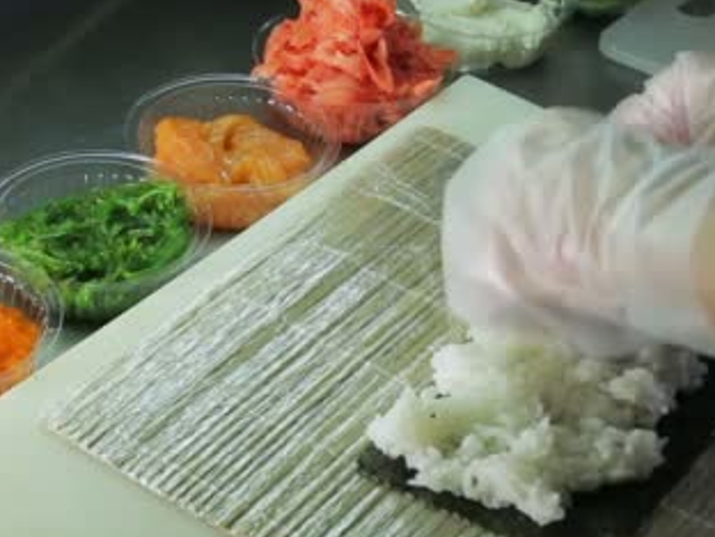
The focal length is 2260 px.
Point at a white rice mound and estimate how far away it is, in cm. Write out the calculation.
Pixel: (535, 421)
Edges: (370, 439), (700, 384)
Span in the image = √((700 − 370)² + (439 − 384)²) = 335 px
Real span ≈ 11.9 cm
Depth = focal length × real span ÷ span in the image = 2260 × 11.9 ÷ 335 = 80.3 cm
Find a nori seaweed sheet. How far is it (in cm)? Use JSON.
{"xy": [606, 506], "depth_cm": 79.7}
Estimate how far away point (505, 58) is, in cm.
105.8
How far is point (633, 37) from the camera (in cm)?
107.5
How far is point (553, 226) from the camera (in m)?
0.716
